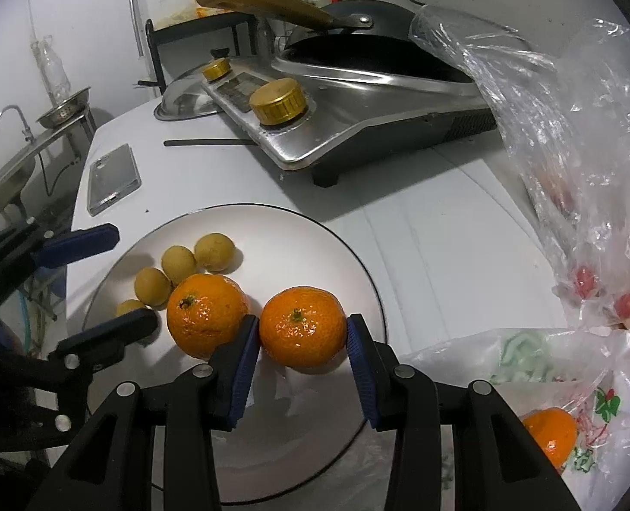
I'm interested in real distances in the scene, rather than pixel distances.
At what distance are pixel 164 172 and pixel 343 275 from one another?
10.13 inches

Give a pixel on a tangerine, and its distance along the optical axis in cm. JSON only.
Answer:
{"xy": [302, 326], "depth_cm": 10.4}

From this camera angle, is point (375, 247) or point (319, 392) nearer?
point (319, 392)

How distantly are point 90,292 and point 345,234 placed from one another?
0.735ft

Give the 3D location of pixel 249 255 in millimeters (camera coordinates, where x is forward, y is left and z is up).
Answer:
(175, 44, 0)

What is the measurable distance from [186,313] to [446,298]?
158mm

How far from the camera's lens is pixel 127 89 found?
34.97 inches

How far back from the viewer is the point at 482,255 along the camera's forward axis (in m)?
0.185

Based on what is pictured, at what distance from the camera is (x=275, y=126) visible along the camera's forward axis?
0.174m

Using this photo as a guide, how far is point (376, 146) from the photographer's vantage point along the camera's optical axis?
0.208m

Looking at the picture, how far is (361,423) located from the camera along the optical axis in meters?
0.092

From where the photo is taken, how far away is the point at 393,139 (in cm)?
20.9

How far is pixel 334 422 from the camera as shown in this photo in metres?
0.102

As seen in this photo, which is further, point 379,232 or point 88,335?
point 379,232

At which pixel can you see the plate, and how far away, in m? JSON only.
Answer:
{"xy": [362, 280], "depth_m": 0.137}

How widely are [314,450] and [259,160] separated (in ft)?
0.867

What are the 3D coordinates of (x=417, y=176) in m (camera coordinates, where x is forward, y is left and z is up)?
(0.246, -0.104, 0.079)

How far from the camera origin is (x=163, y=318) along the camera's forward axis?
14.9cm

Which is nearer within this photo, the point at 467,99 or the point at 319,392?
the point at 319,392
